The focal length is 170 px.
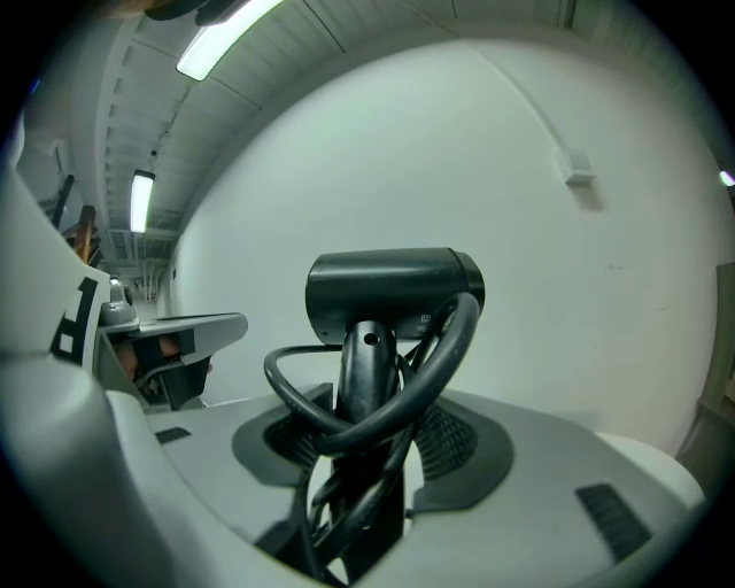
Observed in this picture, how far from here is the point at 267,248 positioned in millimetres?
633

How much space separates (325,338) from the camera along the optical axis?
0.387 ft

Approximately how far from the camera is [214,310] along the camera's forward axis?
0.90 m

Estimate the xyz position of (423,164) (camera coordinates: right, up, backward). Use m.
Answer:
(0.143, 0.347, -0.386)

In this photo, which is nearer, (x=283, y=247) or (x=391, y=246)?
(x=391, y=246)

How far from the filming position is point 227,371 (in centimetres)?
86.8

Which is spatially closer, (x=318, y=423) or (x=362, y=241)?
(x=318, y=423)

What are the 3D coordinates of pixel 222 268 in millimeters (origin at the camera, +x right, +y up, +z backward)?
(-861, 158, -828)

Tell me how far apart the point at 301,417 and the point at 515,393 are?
0.50 metres

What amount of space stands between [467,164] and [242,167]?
3.888 feet

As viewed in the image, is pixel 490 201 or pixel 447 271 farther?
pixel 490 201

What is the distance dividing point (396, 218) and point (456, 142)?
0.907 ft

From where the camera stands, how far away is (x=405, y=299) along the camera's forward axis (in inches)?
4.10

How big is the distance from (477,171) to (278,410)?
544 millimetres

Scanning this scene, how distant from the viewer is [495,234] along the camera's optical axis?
1.088 feet

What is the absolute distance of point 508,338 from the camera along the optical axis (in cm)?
32.8

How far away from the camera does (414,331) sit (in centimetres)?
11.0

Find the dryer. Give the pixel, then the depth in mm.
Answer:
(391,292), 105 mm
